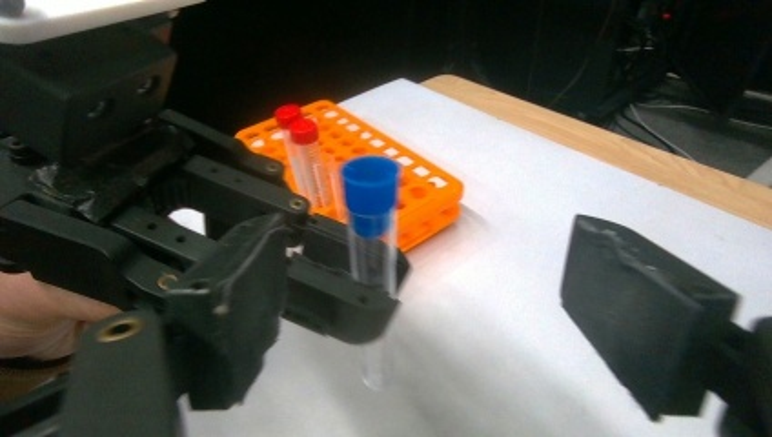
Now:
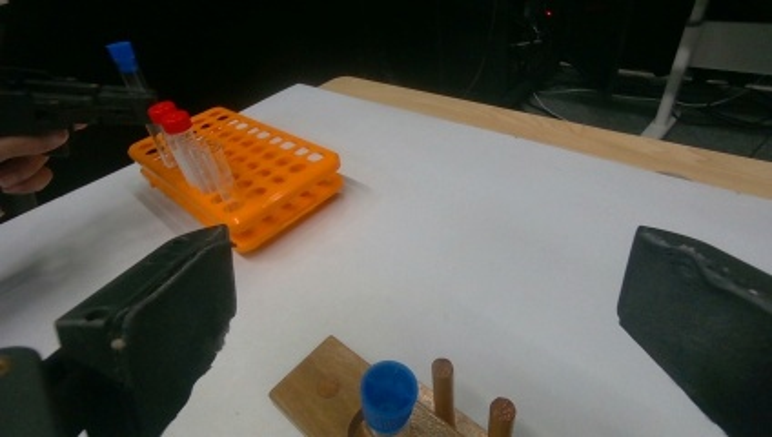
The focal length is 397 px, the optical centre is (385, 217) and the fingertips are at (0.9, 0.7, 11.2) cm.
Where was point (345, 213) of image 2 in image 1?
[458, 249]
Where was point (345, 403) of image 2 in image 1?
out of view
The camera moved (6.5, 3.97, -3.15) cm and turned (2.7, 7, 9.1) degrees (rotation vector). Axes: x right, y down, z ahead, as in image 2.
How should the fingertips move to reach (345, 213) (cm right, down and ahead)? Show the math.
Match in image 1: (458, 249)
Lens distortion: small
Without the rotation = (458, 249) rotated by (-2.7, -7, -9.1) degrees = (415, 259)
Parallax in x = 415 − 345 = 70 px
Pixels from centre = 415 − 385 = 30 px
Depth = (focal length × move right − pixels from centre × move ahead) ÷ parallax = (397 × 6.5 − 30 × (-3.15)) ÷ 70 = (2580.5 − (-94.5)) ÷ 70 = 2675 ÷ 70 = 38.2 cm
Right of the camera = (x − centre x) × depth ÷ focal length = (345 − 385) × 38.2 ÷ 397 = -3.8 cm
Down from the camera = (y − centre y) × depth ÷ focal length = (213 − 217) × 38.2 ÷ 397 = -0.4 cm
From the fingertips = (right, down, depth) − fingertips = (-3.8, -0.4, 38.2) − (0.9, 0.7, 11.2) = (-4.7, -1.1, 27.0) cm
Would closing now pinch that exact spot? no
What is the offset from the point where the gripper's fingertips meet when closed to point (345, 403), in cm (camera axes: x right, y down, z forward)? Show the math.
Match in image 1: out of view, so can't triangulate
Estimated depth ≈ 14.9 cm
Right of the camera = (x − centre x) × depth ÷ focal length = (345 − 385) × 14.9 ÷ 397 = -1.5 cm
Down from the camera = (y − centre y) × depth ÷ focal length = (403 − 217) × 14.9 ÷ 397 = 7.0 cm
From the fingertips = (right, down, depth) − fingertips = (-1.5, 7.0, 14.9) − (0.9, 0.7, 11.2) = (-2.4, 6.3, 3.7) cm
Would closing now pinch that exact spot? no
